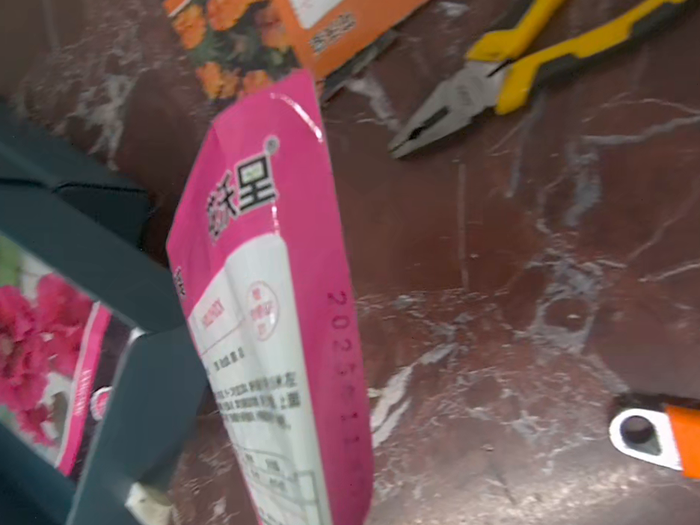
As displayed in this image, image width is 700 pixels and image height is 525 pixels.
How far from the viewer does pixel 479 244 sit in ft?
0.870

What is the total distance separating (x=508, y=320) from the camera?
26.1 cm

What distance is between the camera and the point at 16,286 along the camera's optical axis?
283 mm

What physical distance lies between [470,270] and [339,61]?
0.417ft

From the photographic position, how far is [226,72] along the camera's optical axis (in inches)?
12.44

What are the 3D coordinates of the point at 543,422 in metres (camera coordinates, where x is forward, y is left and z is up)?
(0.256, -0.098, -0.077)

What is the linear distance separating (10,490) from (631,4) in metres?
0.413

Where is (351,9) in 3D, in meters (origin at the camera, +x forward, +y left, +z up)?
(0.280, 0.000, 0.124)

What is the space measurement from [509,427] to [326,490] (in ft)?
0.671

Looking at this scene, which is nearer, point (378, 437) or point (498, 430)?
point (498, 430)

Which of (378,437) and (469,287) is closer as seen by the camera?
(469,287)

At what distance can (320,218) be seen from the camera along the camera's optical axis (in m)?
0.088

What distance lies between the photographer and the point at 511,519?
0.868 feet

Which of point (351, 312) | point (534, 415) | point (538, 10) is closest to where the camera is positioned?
point (351, 312)

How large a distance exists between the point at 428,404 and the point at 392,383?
0.023 metres

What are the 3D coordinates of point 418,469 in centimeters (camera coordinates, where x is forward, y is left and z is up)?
(28.4, -3.9, -11.1)

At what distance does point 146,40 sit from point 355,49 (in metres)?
0.156

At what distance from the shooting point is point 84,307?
0.268 m

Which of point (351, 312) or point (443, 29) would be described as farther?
point (443, 29)

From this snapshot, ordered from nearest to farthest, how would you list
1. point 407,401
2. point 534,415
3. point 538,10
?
point 538,10
point 534,415
point 407,401

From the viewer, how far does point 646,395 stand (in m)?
0.238

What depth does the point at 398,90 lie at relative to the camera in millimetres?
278

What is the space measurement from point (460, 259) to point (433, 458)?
105 millimetres
